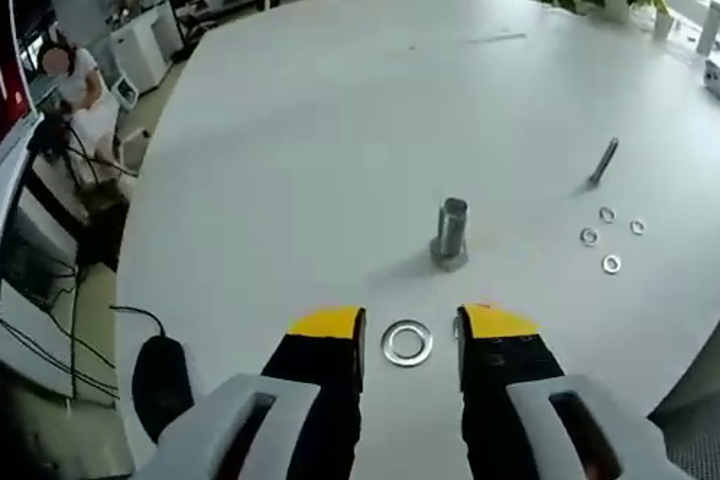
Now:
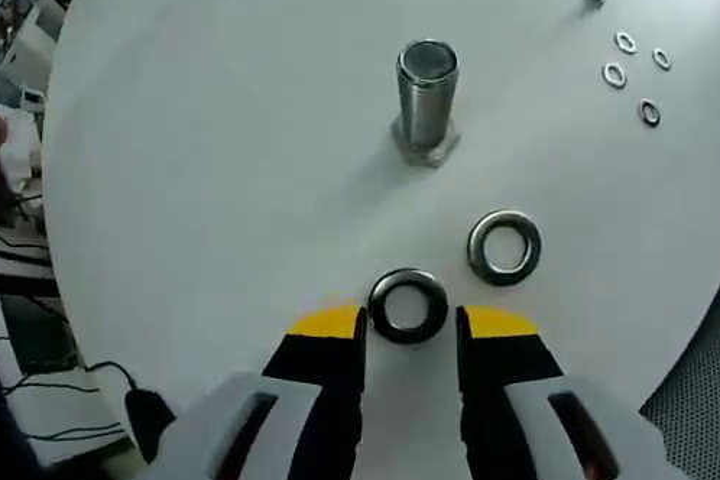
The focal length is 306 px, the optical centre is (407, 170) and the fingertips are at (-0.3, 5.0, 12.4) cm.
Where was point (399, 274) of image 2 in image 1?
[405, 324]
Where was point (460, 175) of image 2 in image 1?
[462, 280]
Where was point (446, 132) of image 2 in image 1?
[459, 251]
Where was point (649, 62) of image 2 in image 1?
[625, 229]
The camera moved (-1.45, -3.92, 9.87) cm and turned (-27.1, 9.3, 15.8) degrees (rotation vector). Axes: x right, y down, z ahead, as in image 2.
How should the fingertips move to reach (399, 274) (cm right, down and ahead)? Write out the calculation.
In image 1: (405, 324)
Lens distortion: too large to triangulate
Estimated depth ~ 13.5 cm
Right of the camera ~ -0.4 cm
Down from the camera ~ 4.8 cm
From the fingertips = (right, down, depth) - fingertips = (-0.4, 4.8, 13.5) - (-0.3, 5.0, 12.4) = (-0.1, -0.2, 1.1) cm
Would the fingertips close on that exact spot? maybe
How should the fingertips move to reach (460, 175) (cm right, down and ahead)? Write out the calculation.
In image 1: (462, 280)
Lens distortion: too large to triangulate
Estimated depth ~ 14.8 cm
Right of the camera = (x - centre x) * depth / focal length = (460 - 407) * 14.8 / 306 = 2.6 cm
Down from the camera = (y - centre y) * depth / focal length = (175 - 170) * 14.8 / 306 = 0.2 cm
From the fingertips = (right, down, depth) - fingertips = (2.6, 0.2, 14.8) - (-0.3, 5.0, 12.4) = (2.9, -4.8, 2.4) cm
Would the fingertips close on that exact spot? no
